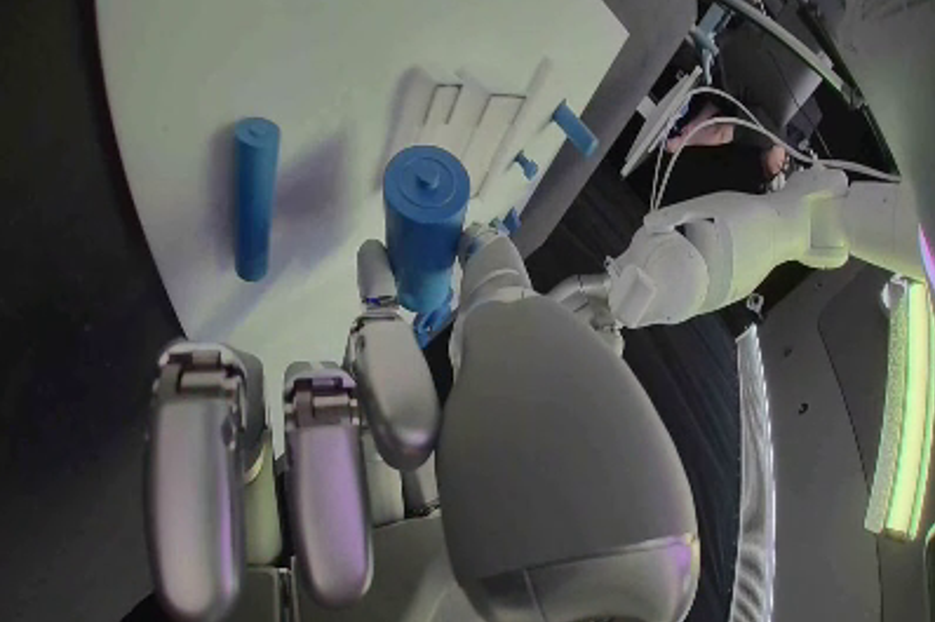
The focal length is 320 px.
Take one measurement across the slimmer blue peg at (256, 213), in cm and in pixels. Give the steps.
Actual size: about 4.9 cm
Opposite edges: (256, 118), (256, 280)
Size in pixels = 280 - 118 = 162 px
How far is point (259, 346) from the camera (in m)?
0.160
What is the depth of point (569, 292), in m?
0.377
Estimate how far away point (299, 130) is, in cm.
9.8
